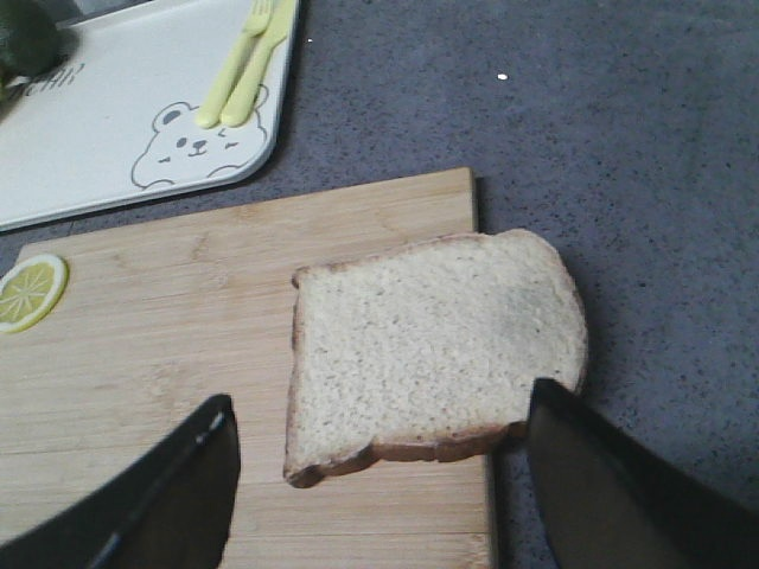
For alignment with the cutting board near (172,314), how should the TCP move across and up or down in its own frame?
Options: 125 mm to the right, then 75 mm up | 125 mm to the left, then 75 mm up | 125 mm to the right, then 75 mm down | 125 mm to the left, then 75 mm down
125 mm to the left, then 75 mm down
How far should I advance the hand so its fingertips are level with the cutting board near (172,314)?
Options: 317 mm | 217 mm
217 mm
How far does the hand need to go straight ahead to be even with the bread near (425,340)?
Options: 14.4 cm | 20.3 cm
14.4 cm
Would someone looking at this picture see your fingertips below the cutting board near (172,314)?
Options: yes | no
yes
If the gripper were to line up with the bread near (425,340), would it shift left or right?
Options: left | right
right
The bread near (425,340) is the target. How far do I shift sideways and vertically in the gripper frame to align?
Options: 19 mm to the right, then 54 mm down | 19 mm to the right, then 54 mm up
19 mm to the right, then 54 mm down
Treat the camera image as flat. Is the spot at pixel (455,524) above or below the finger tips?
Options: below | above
below
